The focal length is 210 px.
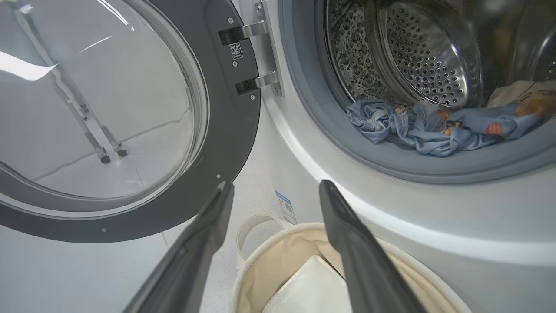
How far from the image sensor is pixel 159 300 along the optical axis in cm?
5.4

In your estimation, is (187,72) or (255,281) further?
(255,281)

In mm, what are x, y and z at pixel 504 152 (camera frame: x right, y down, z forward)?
(202, -3, 180)

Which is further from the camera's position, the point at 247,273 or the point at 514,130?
the point at 247,273

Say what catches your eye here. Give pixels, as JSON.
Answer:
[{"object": "washing machine door", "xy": [25, 69]}]

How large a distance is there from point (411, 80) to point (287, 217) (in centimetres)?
47.0

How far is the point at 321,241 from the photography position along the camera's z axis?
0.363m

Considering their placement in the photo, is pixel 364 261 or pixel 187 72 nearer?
pixel 364 261

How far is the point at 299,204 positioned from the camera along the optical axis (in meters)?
0.488

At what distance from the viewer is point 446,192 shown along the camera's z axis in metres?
0.228

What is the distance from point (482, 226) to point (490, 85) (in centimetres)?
39.5

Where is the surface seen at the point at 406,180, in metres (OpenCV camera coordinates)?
(0.161, 0.030, 0.263)

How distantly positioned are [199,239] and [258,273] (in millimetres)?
301

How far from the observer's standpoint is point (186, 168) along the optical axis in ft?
1.141

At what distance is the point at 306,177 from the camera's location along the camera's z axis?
1.337 ft

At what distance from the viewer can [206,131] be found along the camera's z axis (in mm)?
336

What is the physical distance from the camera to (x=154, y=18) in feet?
0.843

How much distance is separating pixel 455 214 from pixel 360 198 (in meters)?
0.124
